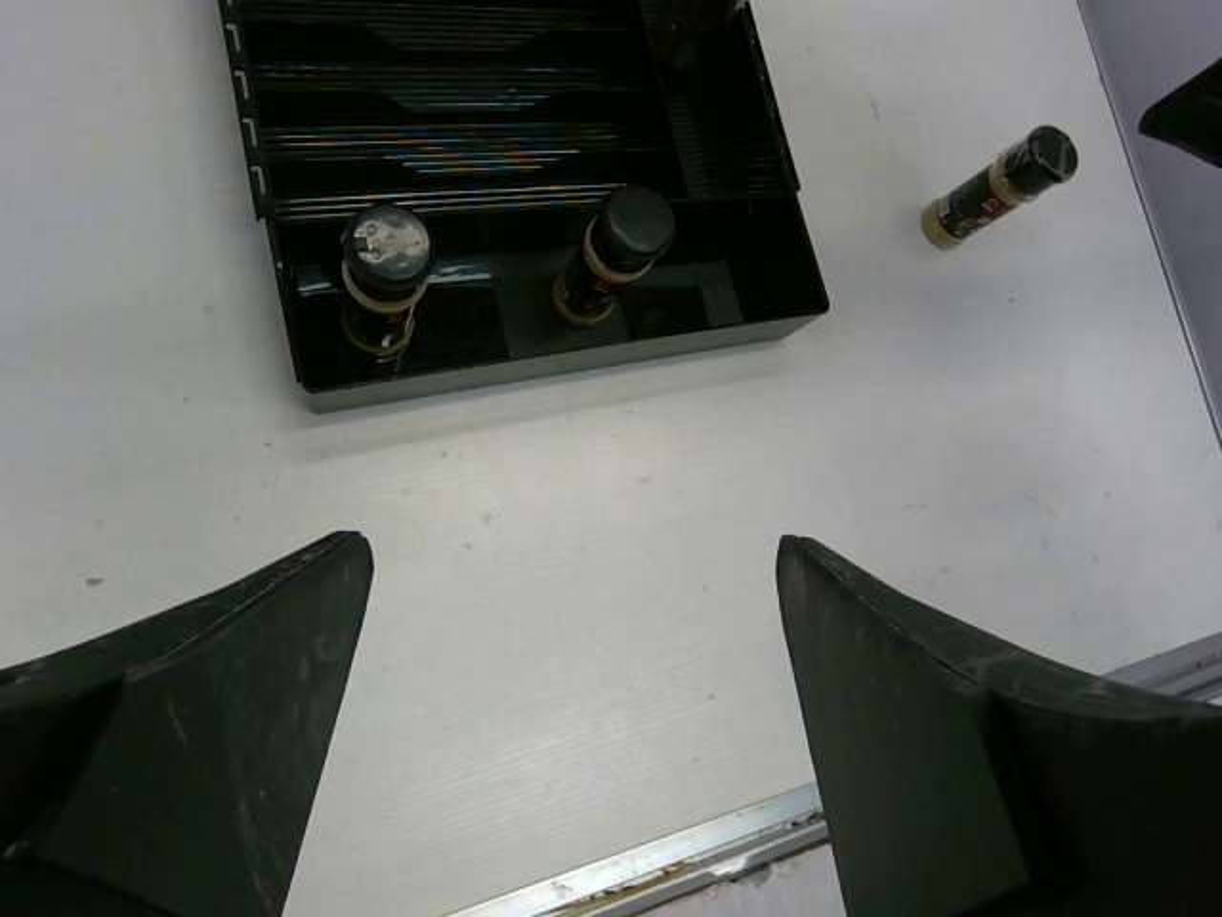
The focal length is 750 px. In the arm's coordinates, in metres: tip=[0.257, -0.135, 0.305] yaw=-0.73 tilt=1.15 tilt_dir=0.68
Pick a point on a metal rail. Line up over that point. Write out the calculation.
Metal rail: pixel (669, 862)
Going straight down, the gripper lands at: (409, 612)
Gap right in the image ≈ 0.157 m
Gap up in the image ≈ -0.140 m
Image right, in the arm's axes = (cos(yaw), sin(yaw)) = (cos(-0.73), sin(-0.73)) = (0.745, -0.667)
Image up, in the arm's axes = (-sin(yaw), cos(yaw)) = (0.667, 0.745)
Move = gap right * image right + gap up * image up = 0.157 * (0.745, -0.667) + (-0.140) * (0.667, 0.745) = (0.024, -0.209) m
Target = tip + move = (0.257, -0.135) + (0.024, -0.209) = (0.281, -0.344) m
Length of the move = sqrt(0.024^2 + (-0.209)^2) = 0.210 m
Lined up already (within 0.02 m)? 0.210 >= 0.02, so no
